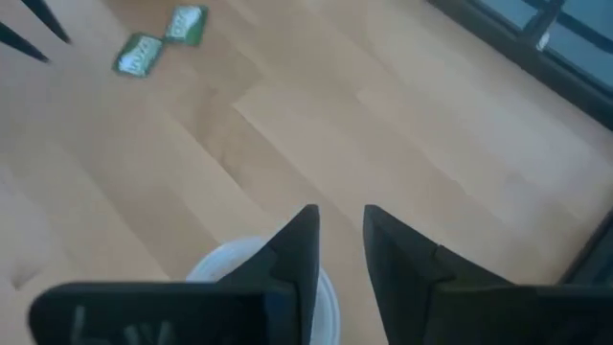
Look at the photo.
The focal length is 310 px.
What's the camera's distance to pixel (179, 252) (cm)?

Somewhere near 25.8 centimeters.

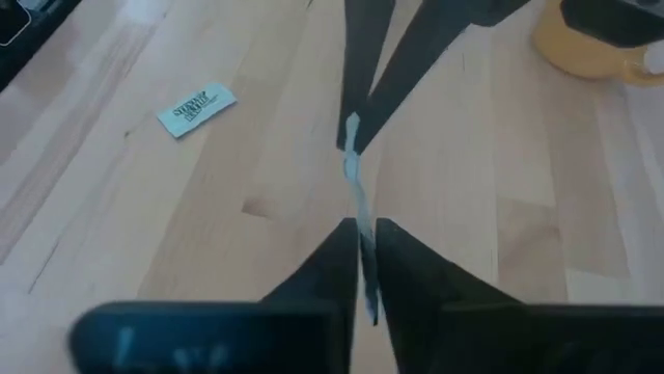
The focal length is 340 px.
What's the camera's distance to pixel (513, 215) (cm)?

Somewhere near 25.3 centimeters.

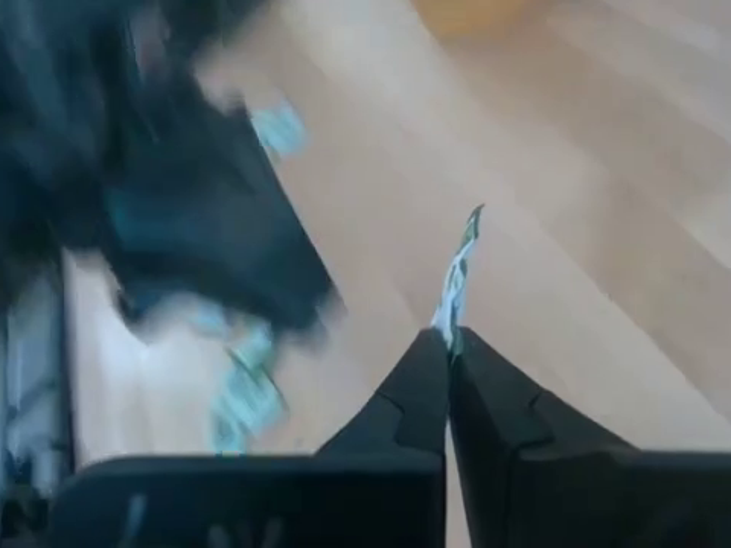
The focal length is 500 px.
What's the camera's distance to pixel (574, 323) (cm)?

Somewhere near 24.6 centimeters.

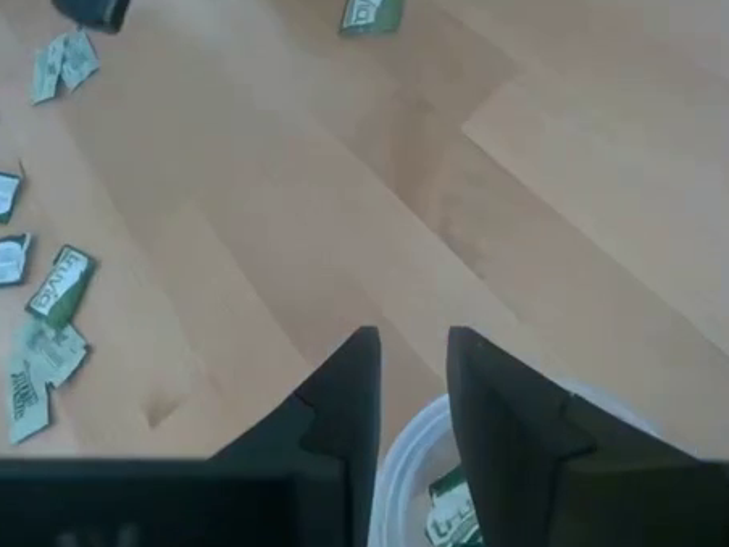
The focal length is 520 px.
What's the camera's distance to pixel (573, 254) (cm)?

Somewhere near 23.6 centimeters.

